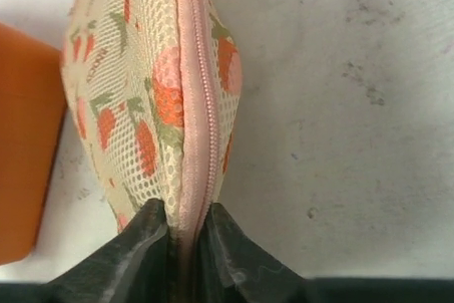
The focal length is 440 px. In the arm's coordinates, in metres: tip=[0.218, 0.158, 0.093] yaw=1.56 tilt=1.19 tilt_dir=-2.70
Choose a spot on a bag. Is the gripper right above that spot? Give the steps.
Bag: pixel (152, 70)
Spot straight below the gripper: (329, 208)
Error right in the image ≈ 0.017 m (measured parallel to the ground, though from here the point appears left of the landing spot)
Error up in the image ≈ 0.039 m
Image right, in the arm's axes = (cos(yaw), sin(yaw)) = (cos(1.56), sin(1.56)) = (0.011, 1.000)
Image up, in the arm's axes = (-sin(yaw), cos(yaw)) = (-1.000, 0.011)
Move = error right * image right + error up * image up = 0.017 * (0.011, 1.000) + 0.039 * (-1.000, 0.011) = (-0.039, 0.017) m
Target = tip + move = (0.218, 0.158) + (-0.039, 0.017) = (0.179, 0.175) m
Distance to move = sqrt((-0.039)^2 + 0.017^2) = 0.043 m
Lined up (within 0.02 m)? 0.043 >= 0.02, so no
